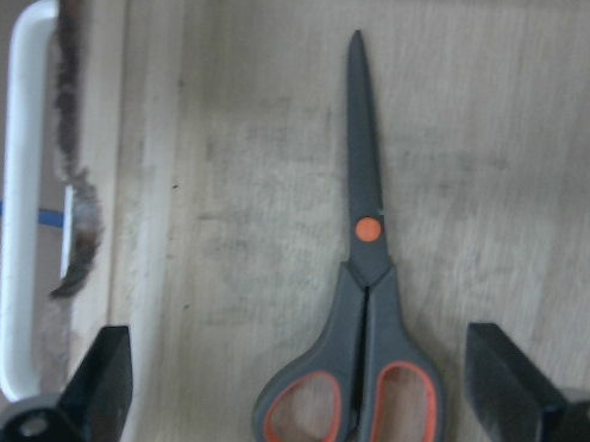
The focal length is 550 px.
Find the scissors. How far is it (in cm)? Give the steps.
Location: (363, 343)
Edge pixels: (348, 45), (348, 435)
Apparent size = 435 − 45 = 390 px
Real size ≈ 15.8 cm
Distance from the camera = focal length × real size / apparent size = 550 × 15.8 / 390 = 22.3 cm
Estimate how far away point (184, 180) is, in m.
0.231
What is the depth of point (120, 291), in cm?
20.8
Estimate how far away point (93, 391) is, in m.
0.114
